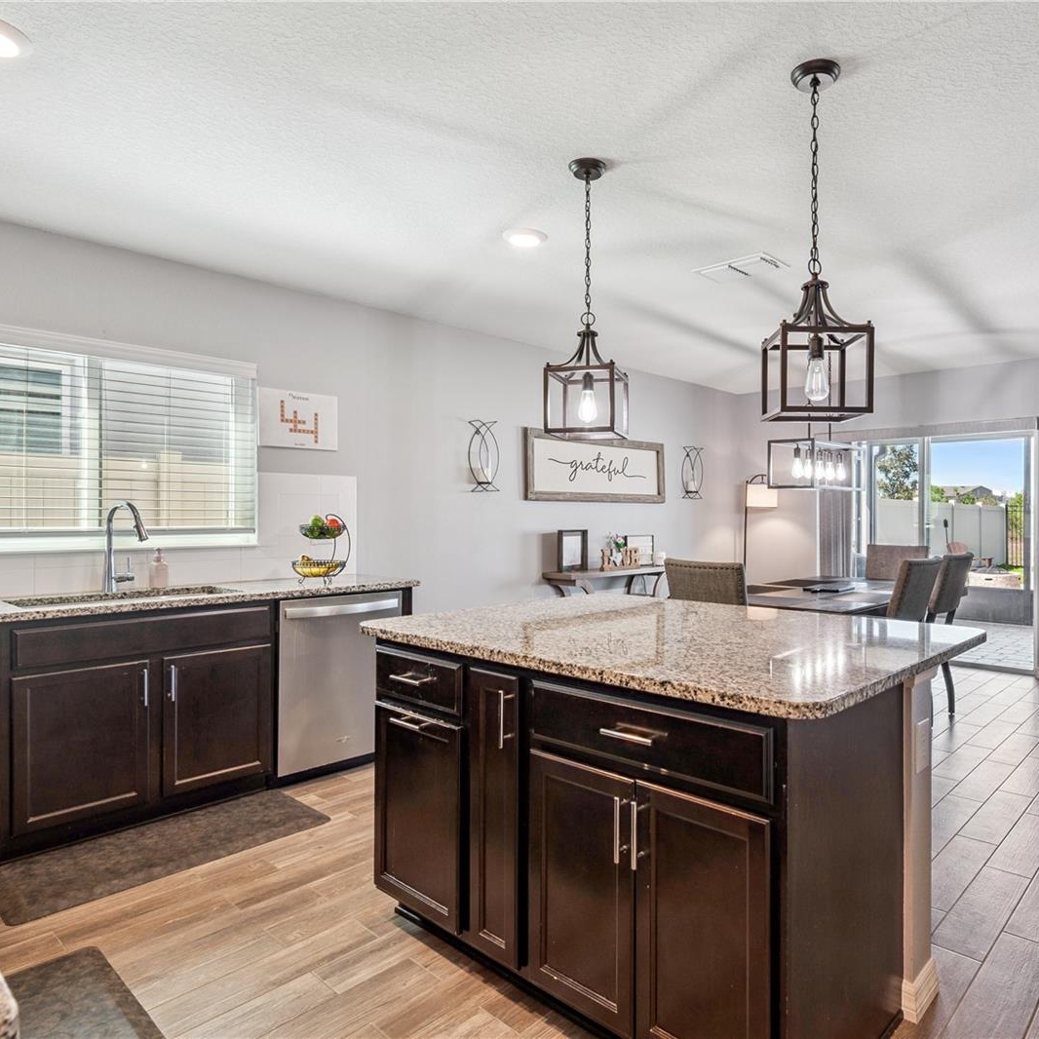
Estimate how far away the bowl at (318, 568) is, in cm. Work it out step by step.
Endpoints: (291, 562), (345, 568)
Actual span ~ 26.5 cm
Span in the image = sqrt((345 - 291)**2 + (568 - 562)**2) = 54 px
Focal length ~ 740 px
Distance = focal length * actual span / span in the image = 740 * 26.5 / 54 = 363.1 cm
